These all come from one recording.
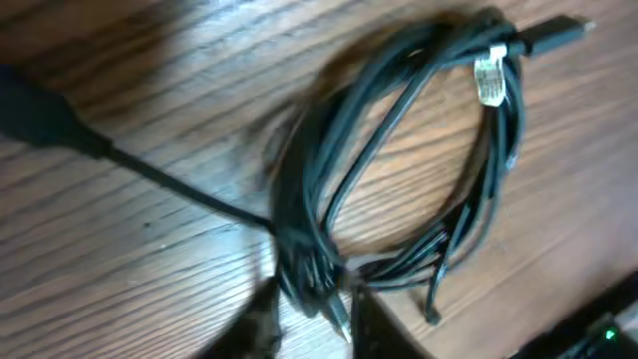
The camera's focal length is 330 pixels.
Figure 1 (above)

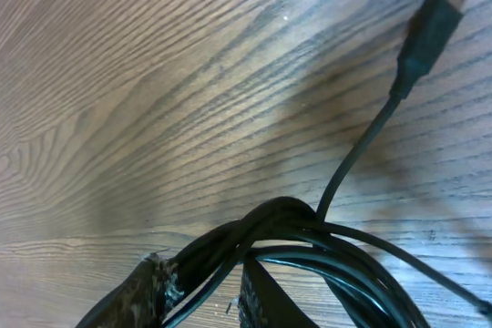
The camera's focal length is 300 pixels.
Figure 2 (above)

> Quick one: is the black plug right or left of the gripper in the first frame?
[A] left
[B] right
[A] left
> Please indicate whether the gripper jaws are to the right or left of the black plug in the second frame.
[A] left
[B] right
[A] left
